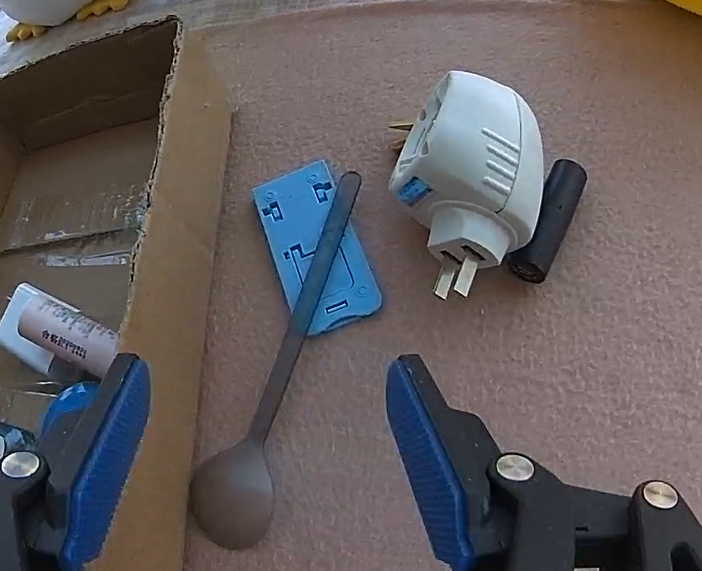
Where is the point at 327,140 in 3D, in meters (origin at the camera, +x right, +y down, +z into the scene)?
(-0.011, -0.071, 0.248)

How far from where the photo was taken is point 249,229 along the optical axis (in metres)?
0.236

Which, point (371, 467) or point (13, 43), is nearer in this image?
point (371, 467)

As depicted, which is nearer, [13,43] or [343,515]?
[343,515]

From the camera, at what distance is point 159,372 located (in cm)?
16.9

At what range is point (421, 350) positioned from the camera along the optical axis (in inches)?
7.84

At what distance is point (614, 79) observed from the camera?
229 millimetres

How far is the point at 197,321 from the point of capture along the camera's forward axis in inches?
8.04

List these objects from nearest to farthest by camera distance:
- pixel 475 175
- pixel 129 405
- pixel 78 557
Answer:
pixel 78 557 < pixel 129 405 < pixel 475 175

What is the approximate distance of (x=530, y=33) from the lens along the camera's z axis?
25.1 centimetres

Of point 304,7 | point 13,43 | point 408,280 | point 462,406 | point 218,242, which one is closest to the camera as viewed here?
point 462,406

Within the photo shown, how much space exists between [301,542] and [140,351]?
0.093 m

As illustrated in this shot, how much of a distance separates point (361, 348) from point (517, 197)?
3.26 inches

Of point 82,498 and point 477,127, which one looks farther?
point 477,127

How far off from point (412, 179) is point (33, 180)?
24.2 cm

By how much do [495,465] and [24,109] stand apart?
319mm

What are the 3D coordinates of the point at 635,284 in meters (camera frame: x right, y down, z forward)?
(0.117, 0.002, 0.190)

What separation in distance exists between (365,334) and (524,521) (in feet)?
0.455

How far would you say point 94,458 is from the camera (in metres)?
0.077

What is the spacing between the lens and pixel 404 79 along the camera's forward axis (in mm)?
254

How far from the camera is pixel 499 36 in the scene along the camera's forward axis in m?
0.255

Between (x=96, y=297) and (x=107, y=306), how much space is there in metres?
0.011

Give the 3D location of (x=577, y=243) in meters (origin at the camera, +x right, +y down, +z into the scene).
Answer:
(0.095, -0.015, 0.203)
